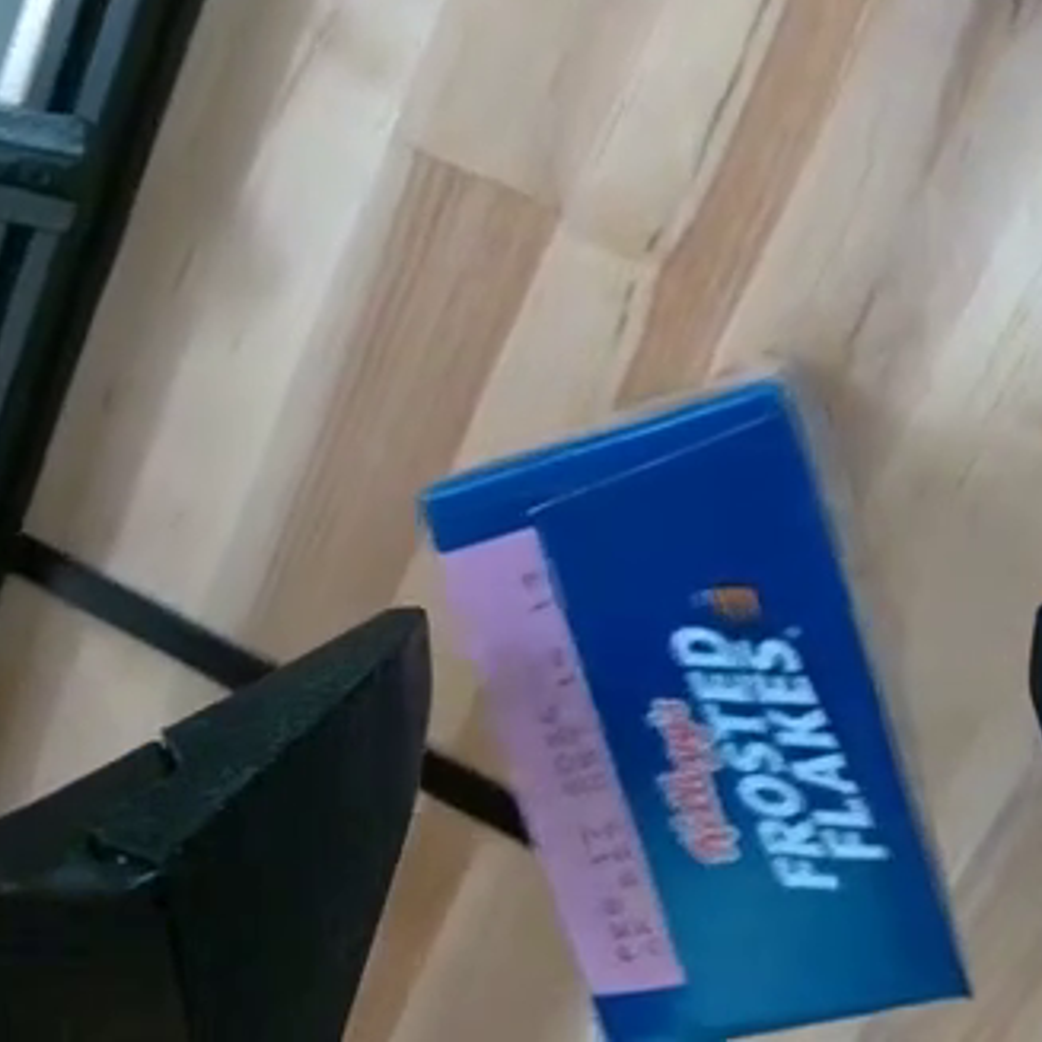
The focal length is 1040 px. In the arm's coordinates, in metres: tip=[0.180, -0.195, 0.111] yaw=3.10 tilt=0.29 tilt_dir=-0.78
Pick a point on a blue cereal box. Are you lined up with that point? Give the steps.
Blue cereal box: pixel (648, 594)
Spot straight below the gripper: (747, 640)
Offset right in the image ≈ -0.011 m
Offset up in the image ≈ 0.004 m
Image right, in the arm's axes = (cos(yaw), sin(yaw)) = (cos(3.10), sin(3.10)) = (-0.999, 0.042)
Image up, in the arm's axes = (-sin(yaw), cos(yaw)) = (-0.042, -0.999)
Move = offset right · image right + offset up · image up = -0.011 · (-0.999, 0.042) + 0.004 · (-0.042, -0.999) = (0.011, -0.004) m
New position = tip + move = (0.180, -0.195) + (0.011, -0.004) = (0.191, -0.199) m
Length of the move = √(0.011² + (-0.004)²) = 0.012 m
Lined up (within 0.02 m)? 0.012 < 0.02, so yes
